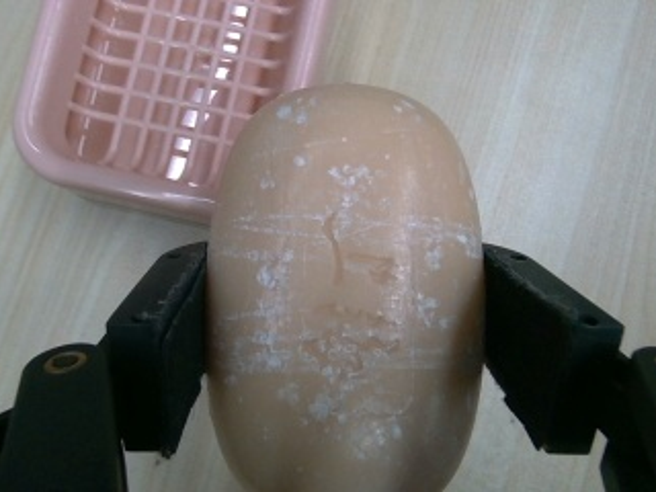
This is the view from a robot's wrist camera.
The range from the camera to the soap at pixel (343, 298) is 0.07 m.
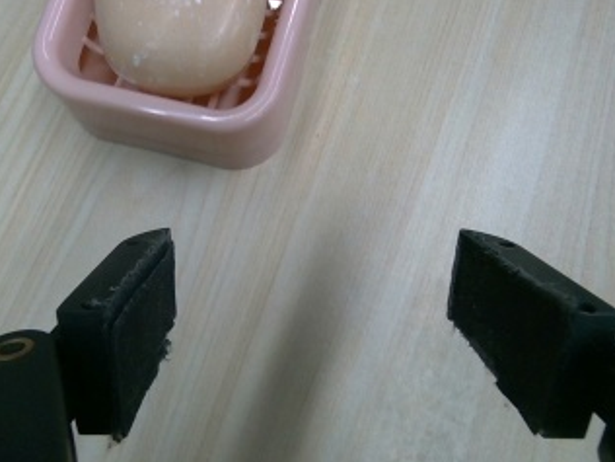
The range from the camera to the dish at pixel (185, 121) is 0.13 m.
